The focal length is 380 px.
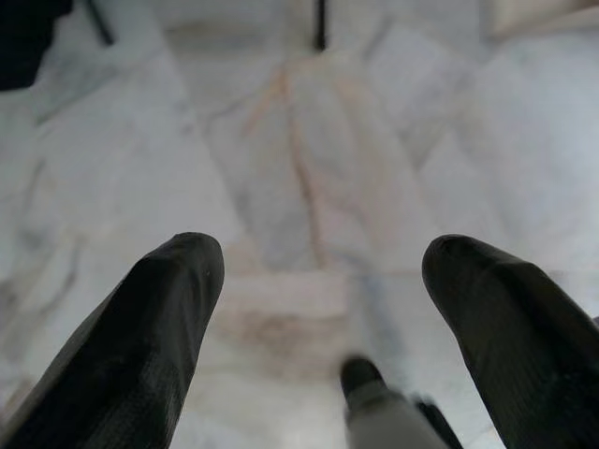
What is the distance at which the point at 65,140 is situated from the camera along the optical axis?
829 millimetres

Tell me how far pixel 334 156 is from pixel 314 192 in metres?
0.073

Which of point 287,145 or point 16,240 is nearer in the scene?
point 287,145

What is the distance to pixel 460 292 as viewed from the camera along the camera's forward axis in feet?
0.278

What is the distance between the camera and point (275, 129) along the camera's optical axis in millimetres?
716

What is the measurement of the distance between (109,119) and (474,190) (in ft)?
2.476

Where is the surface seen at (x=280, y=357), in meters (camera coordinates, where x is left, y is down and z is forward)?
(0.042, 0.228, 0.654)

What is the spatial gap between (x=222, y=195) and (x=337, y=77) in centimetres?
31.4

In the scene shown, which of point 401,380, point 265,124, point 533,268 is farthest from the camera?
point 265,124

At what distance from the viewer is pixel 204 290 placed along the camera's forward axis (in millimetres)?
85

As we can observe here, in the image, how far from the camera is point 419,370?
24.52 inches

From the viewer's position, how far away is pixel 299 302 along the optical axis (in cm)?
65.6

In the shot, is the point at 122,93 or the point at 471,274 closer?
the point at 471,274

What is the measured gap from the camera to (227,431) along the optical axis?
0.652 m

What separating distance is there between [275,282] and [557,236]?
478 mm

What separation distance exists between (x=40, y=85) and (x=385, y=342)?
0.904 meters

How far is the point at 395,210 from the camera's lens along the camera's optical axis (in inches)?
25.68

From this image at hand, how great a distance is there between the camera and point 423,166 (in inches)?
25.80

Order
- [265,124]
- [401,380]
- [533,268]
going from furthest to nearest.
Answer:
1. [265,124]
2. [401,380]
3. [533,268]

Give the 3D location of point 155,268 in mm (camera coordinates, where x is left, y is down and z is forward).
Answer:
(28, 8, 72)

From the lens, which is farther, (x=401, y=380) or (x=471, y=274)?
(x=401, y=380)

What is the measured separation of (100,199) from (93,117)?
7.27 inches

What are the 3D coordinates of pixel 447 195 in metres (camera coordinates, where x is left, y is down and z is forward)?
(-0.243, -0.050, 0.647)
